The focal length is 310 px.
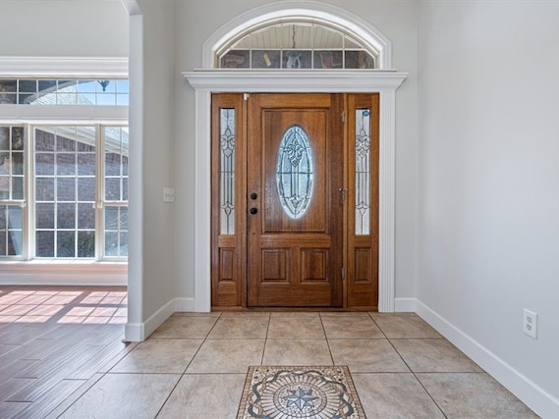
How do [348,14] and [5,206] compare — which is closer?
[348,14]

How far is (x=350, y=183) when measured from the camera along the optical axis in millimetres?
3013

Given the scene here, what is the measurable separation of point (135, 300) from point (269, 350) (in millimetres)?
1095

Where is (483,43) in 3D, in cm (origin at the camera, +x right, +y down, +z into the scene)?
(133, -108, 196)

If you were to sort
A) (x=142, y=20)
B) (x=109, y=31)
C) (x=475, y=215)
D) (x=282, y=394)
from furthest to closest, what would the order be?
(x=109, y=31)
(x=142, y=20)
(x=475, y=215)
(x=282, y=394)

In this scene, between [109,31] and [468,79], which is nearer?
[468,79]

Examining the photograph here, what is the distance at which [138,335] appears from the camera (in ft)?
7.80

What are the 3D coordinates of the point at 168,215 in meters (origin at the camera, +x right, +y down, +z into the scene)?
(-1.03, 0.05, 2.91)

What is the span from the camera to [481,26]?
1.98 m

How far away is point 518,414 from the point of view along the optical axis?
4.89 ft

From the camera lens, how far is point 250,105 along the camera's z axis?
3.04m

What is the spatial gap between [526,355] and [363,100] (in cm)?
237

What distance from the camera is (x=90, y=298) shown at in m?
3.46

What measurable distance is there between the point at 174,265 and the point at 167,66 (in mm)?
1869

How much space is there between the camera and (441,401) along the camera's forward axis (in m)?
1.59

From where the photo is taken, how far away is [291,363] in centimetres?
200

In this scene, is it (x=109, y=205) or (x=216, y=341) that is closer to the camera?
(x=216, y=341)

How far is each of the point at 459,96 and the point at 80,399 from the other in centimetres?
306

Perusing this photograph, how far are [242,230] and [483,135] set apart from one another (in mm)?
2130

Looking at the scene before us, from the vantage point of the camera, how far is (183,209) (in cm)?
306

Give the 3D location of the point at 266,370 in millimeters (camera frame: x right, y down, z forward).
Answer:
(-77, 1002, 1926)

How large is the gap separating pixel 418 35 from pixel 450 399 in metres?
3.08

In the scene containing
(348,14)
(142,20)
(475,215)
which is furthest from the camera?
(348,14)
